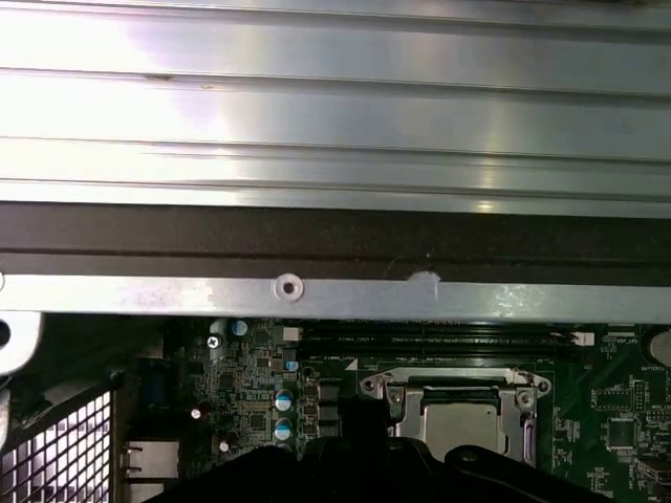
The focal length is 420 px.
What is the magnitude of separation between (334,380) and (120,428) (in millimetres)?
103

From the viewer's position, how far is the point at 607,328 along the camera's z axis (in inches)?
8.85

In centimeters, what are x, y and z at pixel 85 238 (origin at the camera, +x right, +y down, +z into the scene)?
(-4.2, -0.3, 6.9)

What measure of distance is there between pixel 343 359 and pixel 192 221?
0.16m

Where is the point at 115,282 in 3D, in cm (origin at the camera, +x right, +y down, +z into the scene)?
(-3.7, 0.4, 6.9)

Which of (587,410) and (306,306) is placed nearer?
(306,306)

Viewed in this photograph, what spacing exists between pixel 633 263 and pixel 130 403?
0.20 metres

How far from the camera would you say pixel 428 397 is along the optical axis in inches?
8.52

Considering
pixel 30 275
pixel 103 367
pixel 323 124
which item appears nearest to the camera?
pixel 30 275

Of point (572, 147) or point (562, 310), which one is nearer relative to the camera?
point (562, 310)

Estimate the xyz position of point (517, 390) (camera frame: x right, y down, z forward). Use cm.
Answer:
(9.6, 7.0, 21.7)

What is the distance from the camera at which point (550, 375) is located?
0.732ft

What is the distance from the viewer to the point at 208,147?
0.781ft

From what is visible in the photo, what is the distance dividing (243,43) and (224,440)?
0.22 metres

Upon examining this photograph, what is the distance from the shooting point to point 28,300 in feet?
0.23

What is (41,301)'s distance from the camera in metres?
0.07

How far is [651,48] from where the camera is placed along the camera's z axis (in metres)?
0.24

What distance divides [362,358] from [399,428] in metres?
0.04

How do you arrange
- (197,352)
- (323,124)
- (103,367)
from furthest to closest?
(323,124), (197,352), (103,367)

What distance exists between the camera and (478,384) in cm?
21.9

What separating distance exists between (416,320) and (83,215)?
5.9cm

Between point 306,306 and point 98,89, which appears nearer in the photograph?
point 306,306

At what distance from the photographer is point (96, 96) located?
23.3cm
